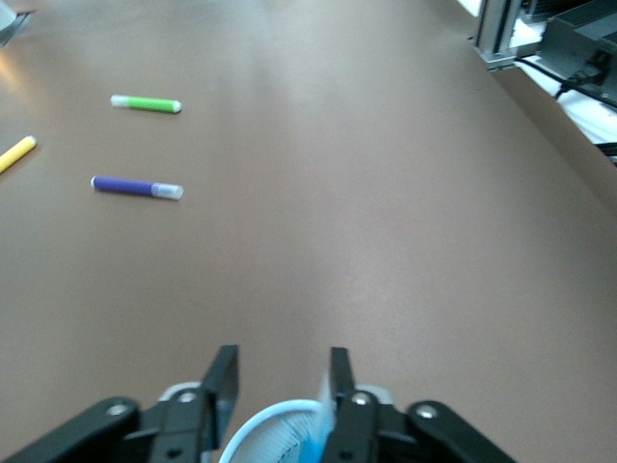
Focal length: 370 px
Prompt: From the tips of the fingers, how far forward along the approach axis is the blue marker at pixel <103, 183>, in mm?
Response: 325 millimeters.

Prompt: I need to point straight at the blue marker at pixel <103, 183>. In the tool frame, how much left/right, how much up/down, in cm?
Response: 25.1 centimeters to the left; 8.6 centimeters up.

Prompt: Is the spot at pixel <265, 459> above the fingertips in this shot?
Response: No.

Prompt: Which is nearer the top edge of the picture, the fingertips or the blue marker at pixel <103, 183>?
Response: The blue marker at pixel <103, 183>.

